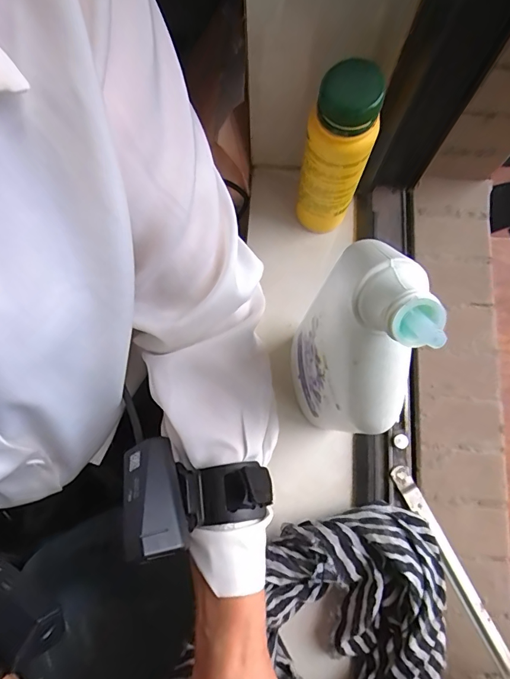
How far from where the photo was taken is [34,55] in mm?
145

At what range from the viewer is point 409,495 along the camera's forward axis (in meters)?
0.355

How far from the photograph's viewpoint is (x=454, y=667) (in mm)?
368

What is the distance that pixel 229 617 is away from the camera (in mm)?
242

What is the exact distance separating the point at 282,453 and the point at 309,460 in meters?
0.025

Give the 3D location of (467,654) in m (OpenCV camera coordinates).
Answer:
(0.190, 0.283, 0.372)

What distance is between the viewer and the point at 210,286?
27.8 centimetres

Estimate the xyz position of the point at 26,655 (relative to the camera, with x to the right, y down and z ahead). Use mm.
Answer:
(-126, 175, 229)

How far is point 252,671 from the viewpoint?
23.2cm

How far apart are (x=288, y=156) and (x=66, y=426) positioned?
34.8 cm

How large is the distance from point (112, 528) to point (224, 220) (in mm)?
609

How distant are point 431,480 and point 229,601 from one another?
9.75 inches

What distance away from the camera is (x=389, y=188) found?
0.430 meters

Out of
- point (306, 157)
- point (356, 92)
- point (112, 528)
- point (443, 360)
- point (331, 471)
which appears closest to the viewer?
point (356, 92)

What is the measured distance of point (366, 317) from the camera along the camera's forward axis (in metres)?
0.171

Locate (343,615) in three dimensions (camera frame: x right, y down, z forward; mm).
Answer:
(68, 212, 318)

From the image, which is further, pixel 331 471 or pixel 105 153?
pixel 331 471

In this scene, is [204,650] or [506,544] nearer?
[204,650]

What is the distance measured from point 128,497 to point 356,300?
0.186 m

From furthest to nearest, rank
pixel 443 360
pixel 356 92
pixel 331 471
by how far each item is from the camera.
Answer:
pixel 443 360 > pixel 331 471 > pixel 356 92

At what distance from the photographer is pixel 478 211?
458mm

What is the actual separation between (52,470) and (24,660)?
12.0cm

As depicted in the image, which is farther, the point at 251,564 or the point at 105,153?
the point at 251,564
